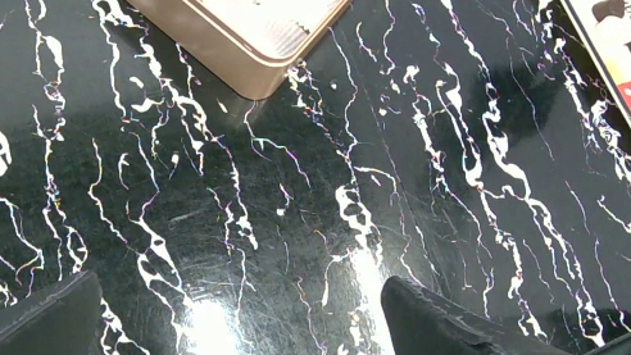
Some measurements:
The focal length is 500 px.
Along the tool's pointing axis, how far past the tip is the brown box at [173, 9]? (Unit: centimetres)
27.8
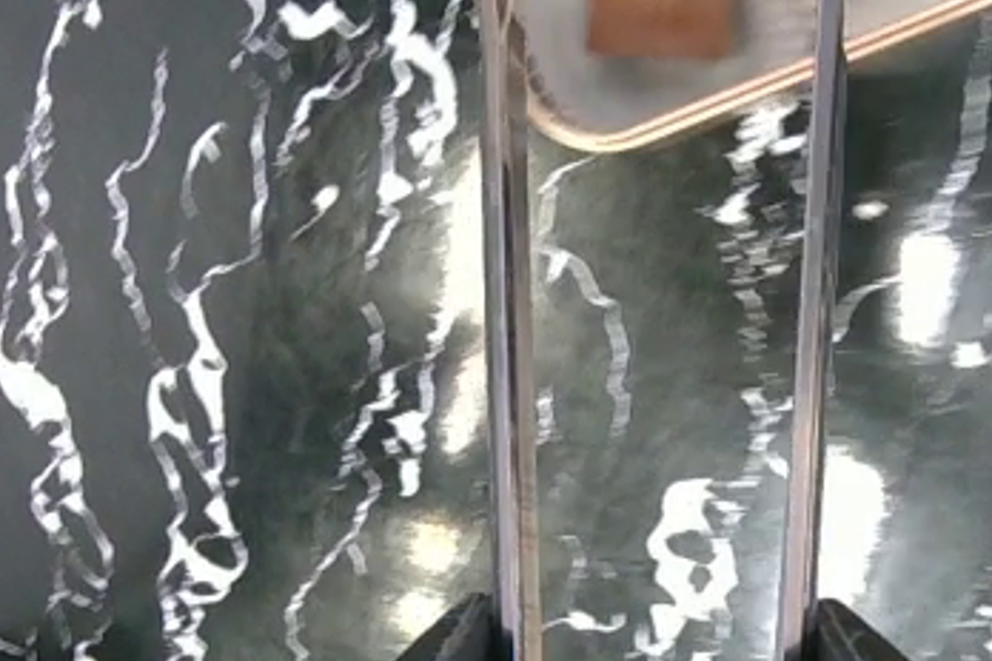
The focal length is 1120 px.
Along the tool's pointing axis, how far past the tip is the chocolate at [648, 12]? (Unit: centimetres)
18.4
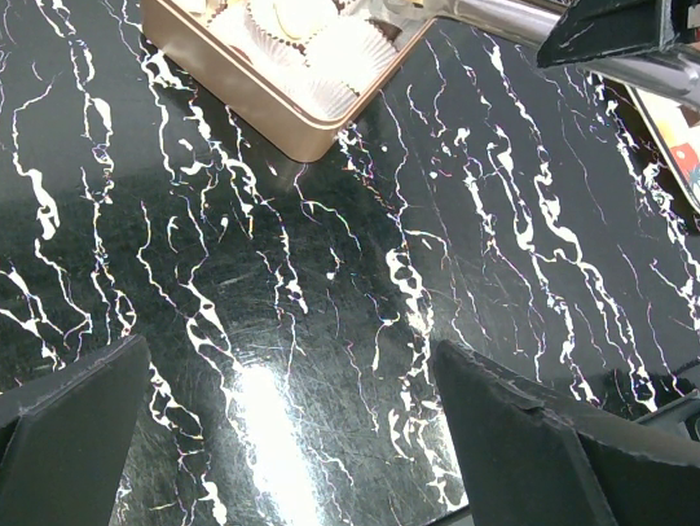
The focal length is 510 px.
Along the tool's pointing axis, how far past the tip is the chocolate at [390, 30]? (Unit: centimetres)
35.3
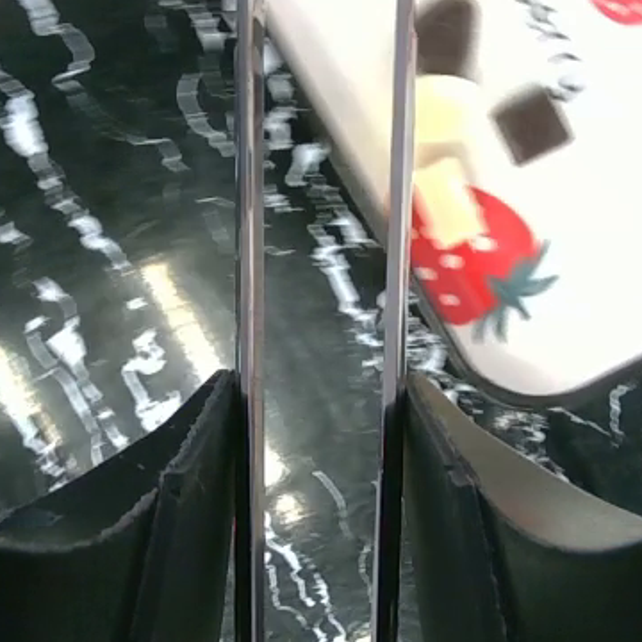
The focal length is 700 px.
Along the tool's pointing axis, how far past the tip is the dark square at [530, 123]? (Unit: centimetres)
17.0
